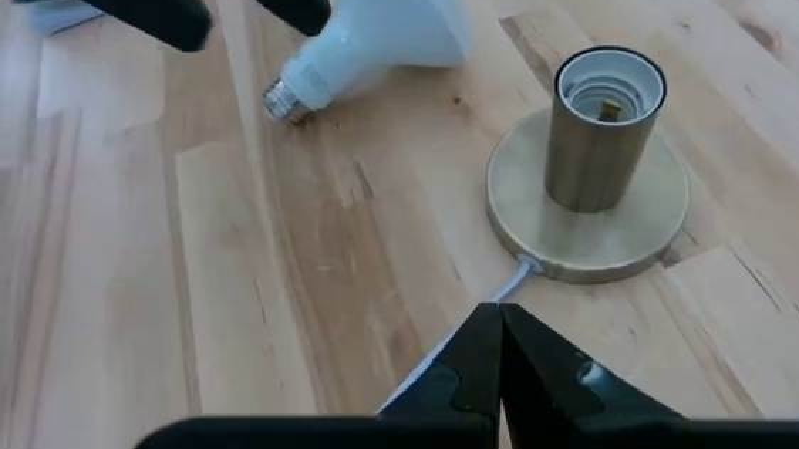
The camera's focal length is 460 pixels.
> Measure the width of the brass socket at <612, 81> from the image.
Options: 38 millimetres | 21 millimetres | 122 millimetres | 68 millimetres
38 millimetres
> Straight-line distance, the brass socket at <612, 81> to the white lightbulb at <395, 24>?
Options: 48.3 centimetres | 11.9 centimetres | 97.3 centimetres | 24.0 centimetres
11.9 centimetres
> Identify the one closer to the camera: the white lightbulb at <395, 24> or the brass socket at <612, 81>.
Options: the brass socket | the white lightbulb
the brass socket
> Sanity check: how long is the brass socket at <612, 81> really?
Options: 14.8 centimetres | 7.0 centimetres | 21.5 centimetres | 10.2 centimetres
7.0 centimetres
